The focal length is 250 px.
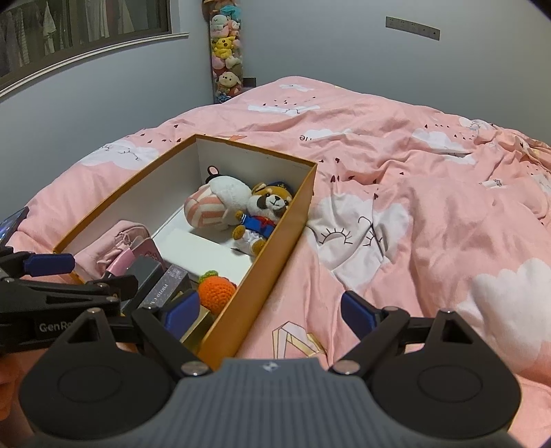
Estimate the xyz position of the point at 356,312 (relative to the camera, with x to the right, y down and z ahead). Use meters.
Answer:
(0.039, 0.037, 0.109)

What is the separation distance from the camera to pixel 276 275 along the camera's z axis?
320mm

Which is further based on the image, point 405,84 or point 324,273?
point 405,84

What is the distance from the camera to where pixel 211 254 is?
347 millimetres

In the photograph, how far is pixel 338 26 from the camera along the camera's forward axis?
1.474m

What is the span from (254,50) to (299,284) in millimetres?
2236

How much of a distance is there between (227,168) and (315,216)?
0.171 metres

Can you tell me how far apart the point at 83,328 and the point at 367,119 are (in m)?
0.746

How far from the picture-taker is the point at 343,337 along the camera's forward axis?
11.08 inches

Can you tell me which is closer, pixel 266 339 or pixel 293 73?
pixel 266 339

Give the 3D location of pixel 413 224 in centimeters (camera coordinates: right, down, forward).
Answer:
(21.0, -1.2, 33.9)

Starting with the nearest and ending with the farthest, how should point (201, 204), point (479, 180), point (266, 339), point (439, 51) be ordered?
1. point (266, 339)
2. point (201, 204)
3. point (479, 180)
4. point (439, 51)

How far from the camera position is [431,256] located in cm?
27.8

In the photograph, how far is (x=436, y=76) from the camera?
140.2 cm

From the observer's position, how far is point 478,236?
22.9cm

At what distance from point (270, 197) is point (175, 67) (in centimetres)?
186.3

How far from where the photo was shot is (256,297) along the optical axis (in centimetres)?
26.8

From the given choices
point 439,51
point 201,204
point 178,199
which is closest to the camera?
point 201,204

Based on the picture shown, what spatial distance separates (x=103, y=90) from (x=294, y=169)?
1482 mm

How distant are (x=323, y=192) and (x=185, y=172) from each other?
241mm

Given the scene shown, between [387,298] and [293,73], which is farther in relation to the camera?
[293,73]

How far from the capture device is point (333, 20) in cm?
145.1

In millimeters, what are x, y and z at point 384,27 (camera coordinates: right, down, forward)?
(855, -1543, 1338)
